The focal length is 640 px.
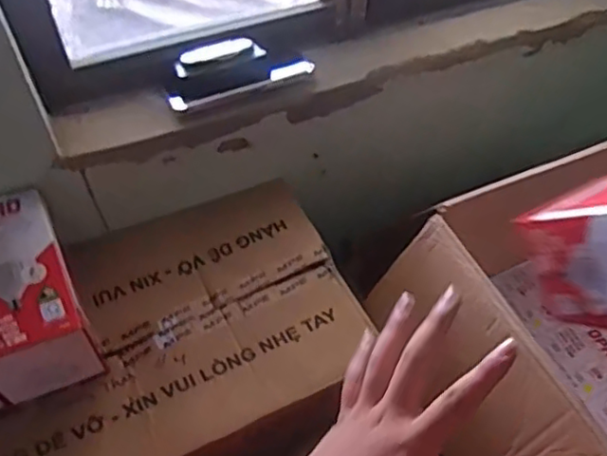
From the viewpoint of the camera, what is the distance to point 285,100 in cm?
76.7

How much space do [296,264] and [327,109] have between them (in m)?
0.19

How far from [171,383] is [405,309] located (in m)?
0.31

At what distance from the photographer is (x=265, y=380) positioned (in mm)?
656

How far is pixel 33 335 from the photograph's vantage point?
0.59 meters

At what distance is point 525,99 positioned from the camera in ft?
3.25

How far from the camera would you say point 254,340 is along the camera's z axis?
686mm

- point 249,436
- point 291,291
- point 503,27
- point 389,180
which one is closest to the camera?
point 249,436

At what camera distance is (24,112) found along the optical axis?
632 mm

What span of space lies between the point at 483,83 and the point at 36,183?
632 millimetres

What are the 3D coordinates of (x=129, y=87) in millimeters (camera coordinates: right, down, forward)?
(-200, -155, 778)

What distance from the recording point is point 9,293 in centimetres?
61.6

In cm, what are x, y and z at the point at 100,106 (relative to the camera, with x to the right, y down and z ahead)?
(-23.2, -13.2, 76.9)

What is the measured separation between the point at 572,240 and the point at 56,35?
1.802 feet

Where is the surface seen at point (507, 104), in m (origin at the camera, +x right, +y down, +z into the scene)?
(0.310, -0.178, 0.987)

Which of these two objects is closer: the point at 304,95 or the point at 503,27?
the point at 304,95

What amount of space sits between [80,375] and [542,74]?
772 millimetres

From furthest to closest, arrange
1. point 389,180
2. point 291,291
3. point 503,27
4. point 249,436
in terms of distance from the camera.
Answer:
point 389,180
point 503,27
point 291,291
point 249,436

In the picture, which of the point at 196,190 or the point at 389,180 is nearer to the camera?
the point at 196,190

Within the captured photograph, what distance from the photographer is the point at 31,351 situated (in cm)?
59.2

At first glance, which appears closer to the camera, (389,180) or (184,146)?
(184,146)

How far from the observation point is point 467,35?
0.84m

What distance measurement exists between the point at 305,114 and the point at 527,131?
16.16 inches
